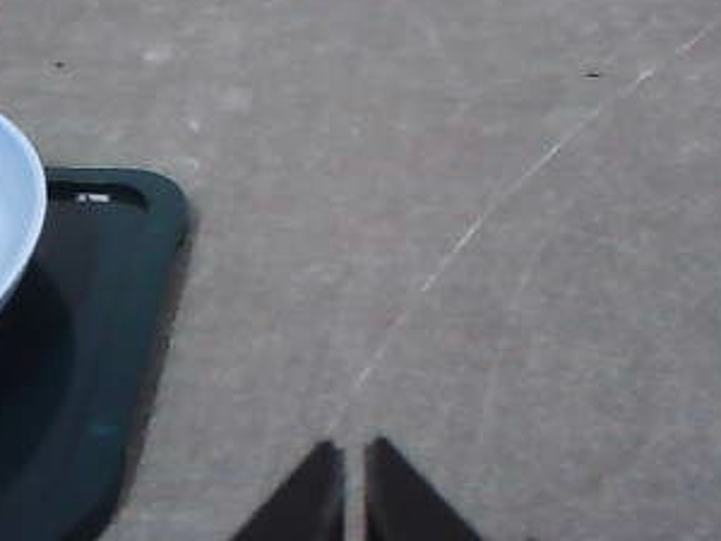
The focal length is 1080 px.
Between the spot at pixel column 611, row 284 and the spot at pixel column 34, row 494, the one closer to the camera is the spot at pixel column 34, row 494.
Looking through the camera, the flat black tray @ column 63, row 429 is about twenty-eight centimetres away.
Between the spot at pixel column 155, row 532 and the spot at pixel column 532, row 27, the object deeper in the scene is the spot at pixel column 532, row 27.
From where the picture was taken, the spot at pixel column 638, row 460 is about twenty-eight centimetres away.
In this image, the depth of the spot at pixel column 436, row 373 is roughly thirty centimetres.
